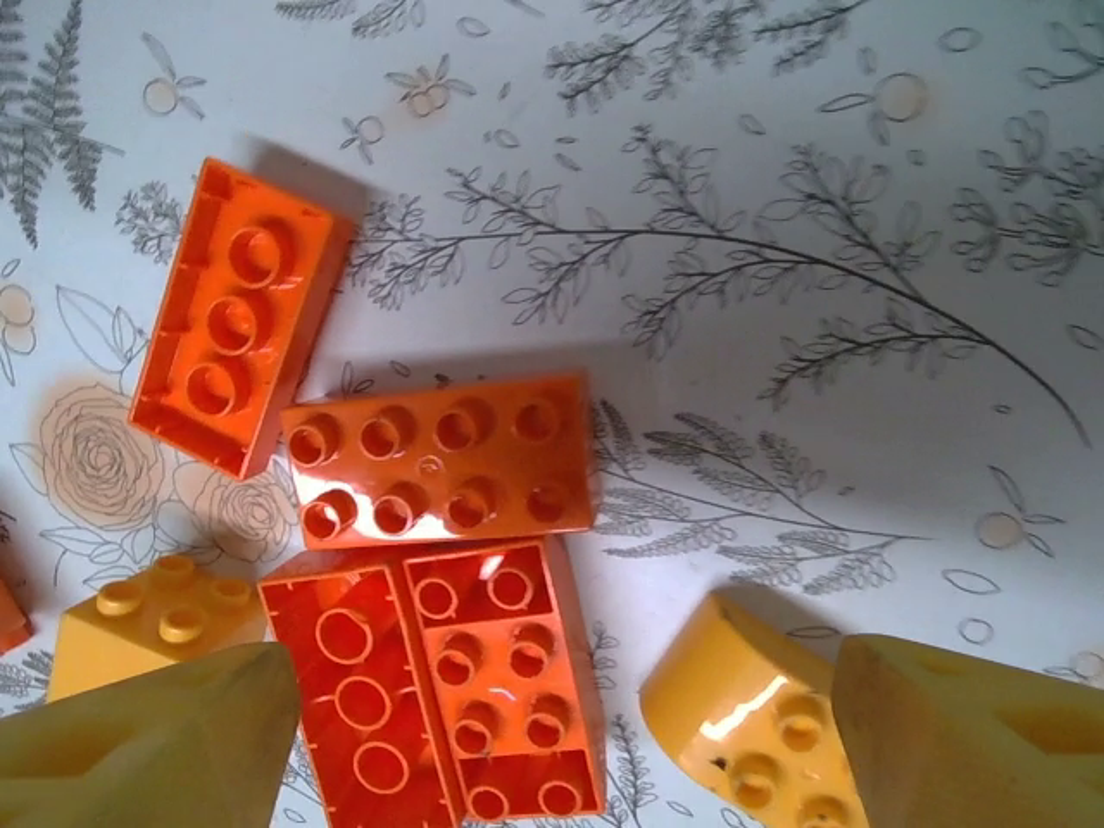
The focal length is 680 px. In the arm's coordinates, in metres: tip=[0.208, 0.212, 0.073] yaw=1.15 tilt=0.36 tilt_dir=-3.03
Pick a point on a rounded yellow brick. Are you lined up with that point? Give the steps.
Rounded yellow brick: pixel (740, 723)
Spot straight below the gripper: (612, 535)
Offset right in the image ≈ 0.027 m
Offset up in the image ≈ -0.034 m
Image right, in the arm's axes = (cos(yaw), sin(yaw)) = (cos(1.15), sin(1.15)) = (0.408, 0.913)
Image up, in the arm's axes = (-sin(yaw), cos(yaw)) = (-0.913, 0.408)
Move = offset right × image right + offset up × image up = 0.027 × (0.408, 0.913) + (-0.034) × (-0.913, 0.408) = (0.042, 0.011) m
New position = tip + move = (0.208, 0.212) + (0.042, 0.011) = (0.250, 0.223) m
Length of the move = √(0.042² + 0.011²) = 0.043 m
Lined up (within 0.02 m)? 0.043 ≥ 0.02, so no
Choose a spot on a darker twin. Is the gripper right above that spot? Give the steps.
Darker twin: pixel (354, 690)
Spot straight below the gripper: (612, 535)
Offset right in the image ≈ -0.056 m
Offset up in the image ≈ -0.033 m
Image right, in the arm's axes = (cos(yaw), sin(yaw)) = (cos(1.15), sin(1.15)) = (0.408, 0.913)
Image up, in the arm's axes = (-sin(yaw), cos(yaw)) = (-0.913, 0.408)
Move = offset right × image right + offset up × image up = -0.056 × (0.408, 0.913) + (-0.033) × (-0.913, 0.408) = (0.007, -0.065) m
New position = tip + move = (0.208, 0.212) + (0.007, -0.065) = (0.215, 0.147) m
Length of the move = √(0.007² + (-0.065)²) = 0.065 m
Lined up (within 0.02 m)? 0.065 ≥ 0.02, so no
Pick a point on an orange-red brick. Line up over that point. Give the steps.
Orange-red brick: pixel (511, 683)
Spot straight below the gripper: (612, 535)
Offset right in the image ≈ -0.020 m
Offset up in the image ≈ -0.027 m
Image right, in the arm's axes = (cos(yaw), sin(yaw)) = (cos(1.15), sin(1.15)) = (0.408, 0.913)
Image up, in the arm's axes = (-sin(yaw), cos(yaw)) = (-0.913, 0.408)
Move = offset right × image right + offset up × image up = -0.020 × (0.408, 0.913) + (-0.027) × (-0.913, 0.408) = (0.016, -0.029) m
New position = tip + move = (0.208, 0.212) + (0.016, -0.029) = (0.224, 0.183) m
Length of the move = √(0.016² + (-0.029)²) = 0.033 m
Lined up already (within 0.02 m)? 0.033 ≥ 0.02, so no
